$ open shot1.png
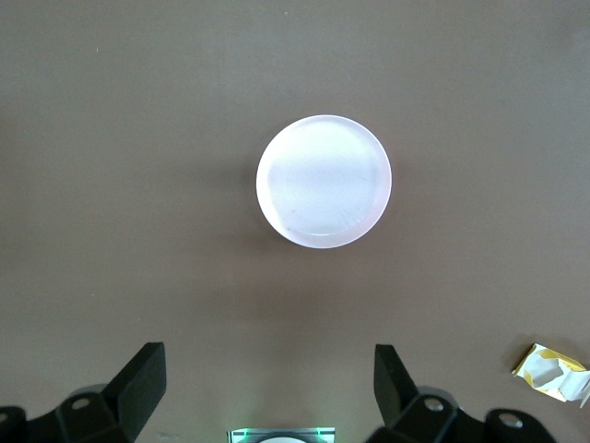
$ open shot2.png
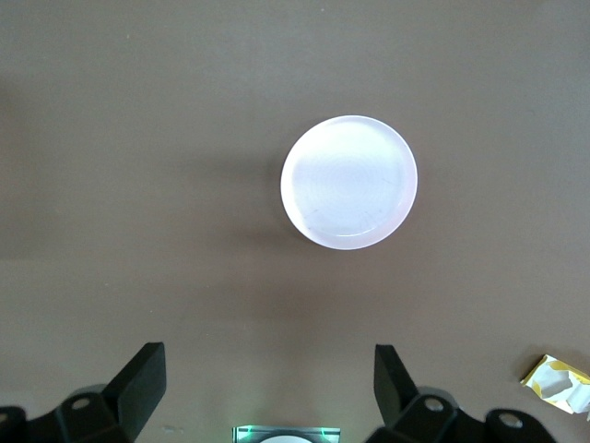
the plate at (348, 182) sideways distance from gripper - 8.6 cm to the right
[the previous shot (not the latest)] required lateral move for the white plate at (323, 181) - Right
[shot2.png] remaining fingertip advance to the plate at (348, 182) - 34.3 cm
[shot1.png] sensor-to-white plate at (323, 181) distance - 50.0 cm
